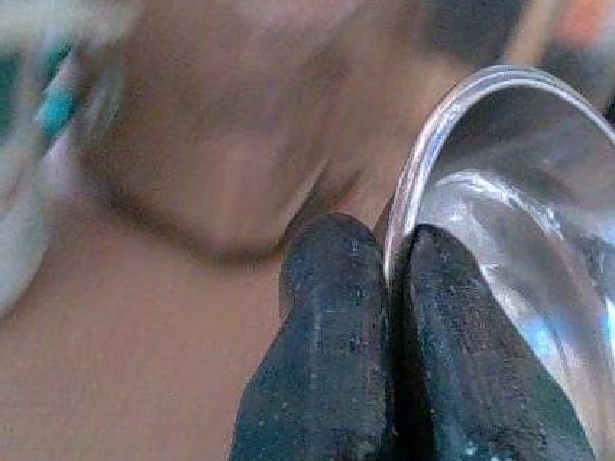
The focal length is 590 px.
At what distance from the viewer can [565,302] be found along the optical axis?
0.194m

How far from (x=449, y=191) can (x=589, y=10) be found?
134mm

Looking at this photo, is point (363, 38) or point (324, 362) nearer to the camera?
point (324, 362)

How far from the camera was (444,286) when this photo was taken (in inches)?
2.88

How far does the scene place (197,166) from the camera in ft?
0.690

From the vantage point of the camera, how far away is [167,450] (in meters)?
0.179

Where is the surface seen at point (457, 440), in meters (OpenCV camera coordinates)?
(0.015, 0.021, 0.057)

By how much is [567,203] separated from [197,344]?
5.41 inches

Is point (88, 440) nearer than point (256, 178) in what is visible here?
Yes

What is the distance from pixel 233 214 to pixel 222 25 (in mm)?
73

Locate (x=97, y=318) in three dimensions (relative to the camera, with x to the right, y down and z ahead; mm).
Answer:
(-74, 31, 212)

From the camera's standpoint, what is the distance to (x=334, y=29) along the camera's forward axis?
0.185m

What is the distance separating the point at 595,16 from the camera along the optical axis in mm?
237

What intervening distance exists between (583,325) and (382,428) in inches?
6.51

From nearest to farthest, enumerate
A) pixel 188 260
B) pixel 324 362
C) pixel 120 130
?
pixel 324 362 → pixel 120 130 → pixel 188 260

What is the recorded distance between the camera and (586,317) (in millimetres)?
196

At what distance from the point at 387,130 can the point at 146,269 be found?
0.114 metres

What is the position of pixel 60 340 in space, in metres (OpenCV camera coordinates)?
(-0.084, 0.037, 0.203)

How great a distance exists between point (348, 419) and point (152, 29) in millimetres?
161

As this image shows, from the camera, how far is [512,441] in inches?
2.17

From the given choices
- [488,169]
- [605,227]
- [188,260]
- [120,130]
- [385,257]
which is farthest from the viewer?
[188,260]

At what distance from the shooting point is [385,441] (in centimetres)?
5.6

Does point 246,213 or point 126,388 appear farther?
point 246,213
